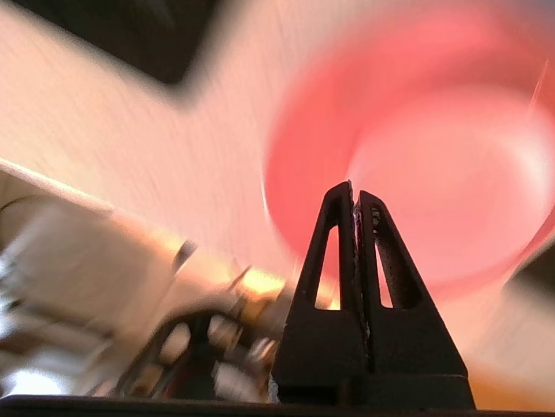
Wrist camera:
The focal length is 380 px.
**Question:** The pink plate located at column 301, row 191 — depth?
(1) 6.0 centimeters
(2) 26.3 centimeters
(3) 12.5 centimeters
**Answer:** (2) 26.3 centimeters

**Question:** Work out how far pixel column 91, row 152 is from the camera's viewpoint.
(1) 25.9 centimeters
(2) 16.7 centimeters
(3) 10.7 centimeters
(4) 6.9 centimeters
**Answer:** (1) 25.9 centimeters

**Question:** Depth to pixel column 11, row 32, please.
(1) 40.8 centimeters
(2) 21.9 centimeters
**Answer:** (2) 21.9 centimeters

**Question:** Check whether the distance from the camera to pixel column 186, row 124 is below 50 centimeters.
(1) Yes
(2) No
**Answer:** (1) Yes

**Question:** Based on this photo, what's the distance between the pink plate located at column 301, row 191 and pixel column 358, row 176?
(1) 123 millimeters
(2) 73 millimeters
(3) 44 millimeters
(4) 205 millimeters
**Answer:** (3) 44 millimeters

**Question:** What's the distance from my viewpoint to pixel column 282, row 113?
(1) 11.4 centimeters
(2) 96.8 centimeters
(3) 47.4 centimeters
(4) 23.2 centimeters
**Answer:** (4) 23.2 centimeters

